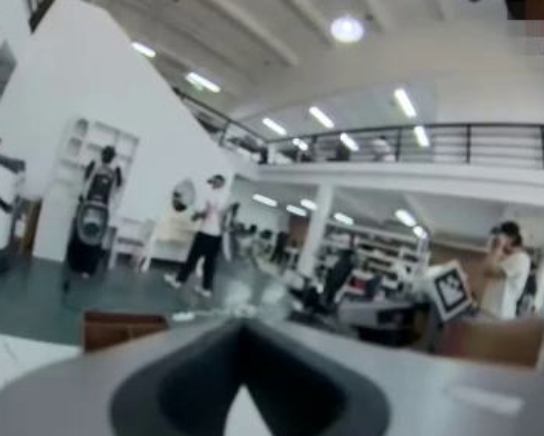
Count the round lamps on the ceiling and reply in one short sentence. There is one round lamp on the ceiling.
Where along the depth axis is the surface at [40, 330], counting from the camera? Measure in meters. 1.05 m
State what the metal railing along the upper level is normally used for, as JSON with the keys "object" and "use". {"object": "railing", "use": "keeping people from falling off the upper level"}
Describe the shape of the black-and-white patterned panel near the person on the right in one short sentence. The panel is roughly square.
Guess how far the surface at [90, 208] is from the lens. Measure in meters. 2.01 m
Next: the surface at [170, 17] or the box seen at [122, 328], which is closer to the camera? The box seen at [122, 328]
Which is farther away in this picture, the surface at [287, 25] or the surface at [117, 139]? The surface at [287, 25]
